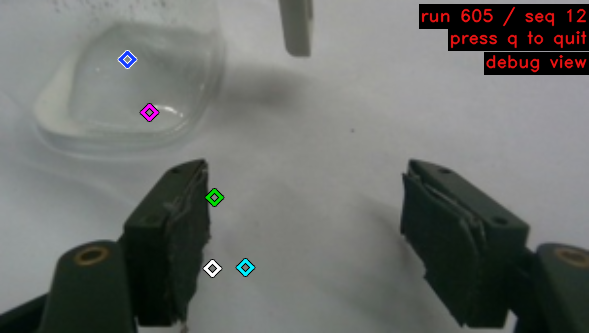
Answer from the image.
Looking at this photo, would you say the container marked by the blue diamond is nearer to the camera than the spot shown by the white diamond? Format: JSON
{"value": false}
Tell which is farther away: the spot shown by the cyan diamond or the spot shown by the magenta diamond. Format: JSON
{"value": "spot shown by the magenta diamond"}
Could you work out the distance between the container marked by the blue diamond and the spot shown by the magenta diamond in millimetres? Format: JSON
{"value_mm": 33}
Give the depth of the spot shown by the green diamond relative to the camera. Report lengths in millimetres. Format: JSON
{"value_mm": 123}
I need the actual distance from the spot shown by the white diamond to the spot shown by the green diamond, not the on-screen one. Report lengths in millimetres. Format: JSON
{"value_mm": 25}
